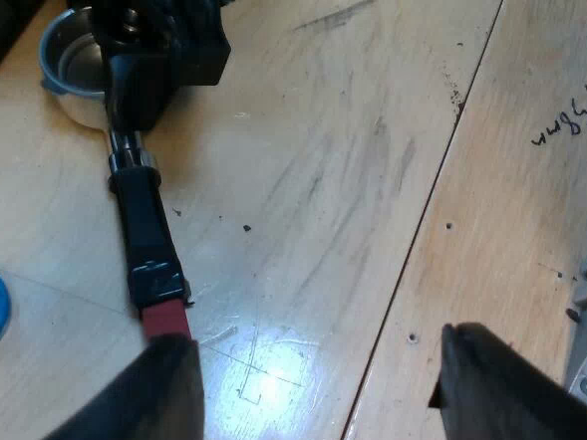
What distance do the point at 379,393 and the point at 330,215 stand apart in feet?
0.327

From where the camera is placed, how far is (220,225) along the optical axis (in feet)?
1.070

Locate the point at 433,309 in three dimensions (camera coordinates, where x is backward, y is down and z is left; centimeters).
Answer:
(-32.6, 4.9, -7.6)

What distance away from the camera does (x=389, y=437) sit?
29.7 centimetres

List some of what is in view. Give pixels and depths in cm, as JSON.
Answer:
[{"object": "metal holder", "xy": [145, 233], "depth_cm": 29.2}]

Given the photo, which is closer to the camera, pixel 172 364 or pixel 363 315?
pixel 172 364

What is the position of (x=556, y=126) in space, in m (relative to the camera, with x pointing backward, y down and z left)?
(-0.381, -0.059, -0.165)

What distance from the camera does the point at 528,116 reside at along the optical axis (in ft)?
1.251

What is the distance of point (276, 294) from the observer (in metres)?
0.317

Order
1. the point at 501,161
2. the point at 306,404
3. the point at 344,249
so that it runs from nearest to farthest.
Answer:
the point at 306,404 < the point at 344,249 < the point at 501,161

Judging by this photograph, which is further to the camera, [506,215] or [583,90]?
[583,90]

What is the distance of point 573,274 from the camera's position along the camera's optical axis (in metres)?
0.345

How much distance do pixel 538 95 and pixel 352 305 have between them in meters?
0.190

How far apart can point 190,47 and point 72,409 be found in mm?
173

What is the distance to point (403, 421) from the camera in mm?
301

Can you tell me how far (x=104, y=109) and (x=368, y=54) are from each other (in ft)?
0.543

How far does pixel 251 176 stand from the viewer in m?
0.339

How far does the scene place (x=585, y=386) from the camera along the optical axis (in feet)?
1.039
